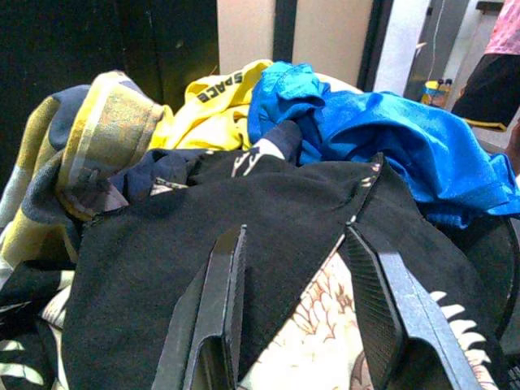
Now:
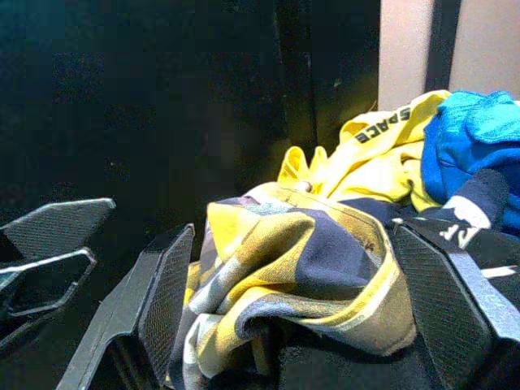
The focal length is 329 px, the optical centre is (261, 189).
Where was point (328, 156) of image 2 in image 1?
[174, 114]
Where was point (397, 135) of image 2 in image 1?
[232, 96]
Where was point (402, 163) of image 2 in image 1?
[235, 120]
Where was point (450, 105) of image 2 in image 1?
[268, 70]
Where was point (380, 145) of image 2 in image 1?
[218, 104]
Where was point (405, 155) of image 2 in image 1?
[238, 113]
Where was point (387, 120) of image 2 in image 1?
[224, 82]
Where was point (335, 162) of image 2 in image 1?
[180, 118]
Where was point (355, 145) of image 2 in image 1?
[197, 103]
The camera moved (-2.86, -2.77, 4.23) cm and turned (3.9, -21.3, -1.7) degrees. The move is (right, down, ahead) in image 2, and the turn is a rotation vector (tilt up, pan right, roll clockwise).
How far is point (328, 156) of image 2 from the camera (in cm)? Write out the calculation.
In image 1: (174, 114)
Lens distortion: small
Corrected for the turn = (174, 114) rotated by (-3.9, 21.3, 1.7) degrees = (301, 138)
Shift in x = 301 - 328 = -27 px
Pixels from centre = 301 - 261 = 40 px
Depth = (focal length · move right - pixels from centre · move ahead) / shift = (329 · (-2.86) - 40 · 4.23) / (-27) = (-940.94 - 169.2) / (-27) = -1110.14 / (-27) = 41.1 cm
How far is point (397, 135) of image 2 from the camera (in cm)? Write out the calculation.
In image 1: (232, 96)
Lens distortion: small
Corrected for the turn = (232, 96) rotated by (-3.9, 21.3, 1.7) degrees = (359, 118)
Shift in x = 359 - 397 = -38 px
Pixels from centre = 359 - 261 = 98 px
Depth = (focal length · move right - pixels from centre · move ahead) / shift = (329 · (-2.86) - 98 · 4.23) / (-38) = (-940.94 - 414.54) / (-38) = -1355.48 / (-38) = 35.7 cm
